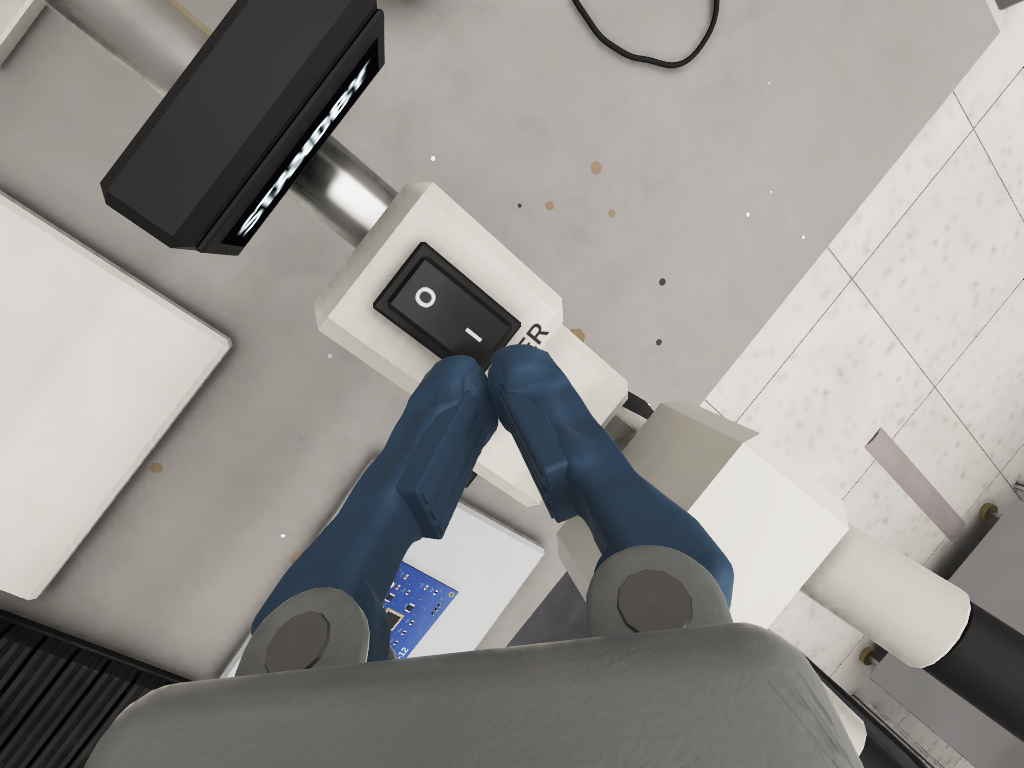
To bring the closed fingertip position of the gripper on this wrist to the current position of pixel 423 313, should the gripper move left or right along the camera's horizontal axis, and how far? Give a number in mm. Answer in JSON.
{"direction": "left", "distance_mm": 23}

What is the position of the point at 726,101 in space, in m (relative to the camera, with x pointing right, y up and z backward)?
(0.197, 0.259, -0.432)

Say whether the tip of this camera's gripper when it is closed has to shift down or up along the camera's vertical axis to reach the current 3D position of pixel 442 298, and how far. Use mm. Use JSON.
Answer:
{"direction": "up", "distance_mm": 26}

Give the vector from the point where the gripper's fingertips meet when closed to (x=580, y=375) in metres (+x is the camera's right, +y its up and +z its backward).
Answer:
(0.035, 0.003, -0.082)

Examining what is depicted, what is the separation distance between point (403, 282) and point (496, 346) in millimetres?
35

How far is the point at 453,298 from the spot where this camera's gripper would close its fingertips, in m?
0.037

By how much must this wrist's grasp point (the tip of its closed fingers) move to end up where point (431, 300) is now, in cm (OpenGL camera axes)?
(-2.0, 2.5, -2.2)

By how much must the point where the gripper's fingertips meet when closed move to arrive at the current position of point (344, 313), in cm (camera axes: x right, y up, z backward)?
(-4.8, 2.2, -2.4)

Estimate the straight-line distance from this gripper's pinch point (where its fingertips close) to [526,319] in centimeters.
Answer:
4.6

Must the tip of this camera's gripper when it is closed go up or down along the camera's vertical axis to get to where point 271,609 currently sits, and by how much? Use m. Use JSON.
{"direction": "down", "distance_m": 0.036}

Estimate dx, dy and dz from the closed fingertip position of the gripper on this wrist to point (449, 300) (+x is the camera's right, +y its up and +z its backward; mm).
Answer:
(-15, 26, -23)

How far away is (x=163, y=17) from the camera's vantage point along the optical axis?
0.127 metres

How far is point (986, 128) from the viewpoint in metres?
1.422

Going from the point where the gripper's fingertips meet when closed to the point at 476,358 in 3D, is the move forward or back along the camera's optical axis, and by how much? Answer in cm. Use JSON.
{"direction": "forward", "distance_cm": 2.6}

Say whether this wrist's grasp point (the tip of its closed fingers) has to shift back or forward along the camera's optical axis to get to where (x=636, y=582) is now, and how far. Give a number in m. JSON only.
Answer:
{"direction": "back", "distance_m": 0.060}

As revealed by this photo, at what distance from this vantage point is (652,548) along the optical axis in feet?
0.220

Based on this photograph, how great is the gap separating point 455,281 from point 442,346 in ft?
0.067

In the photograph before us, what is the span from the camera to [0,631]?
1.191 feet

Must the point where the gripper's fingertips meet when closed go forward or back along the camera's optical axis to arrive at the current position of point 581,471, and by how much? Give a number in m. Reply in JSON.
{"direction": "back", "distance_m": 0.039}

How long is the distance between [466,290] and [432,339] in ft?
0.061
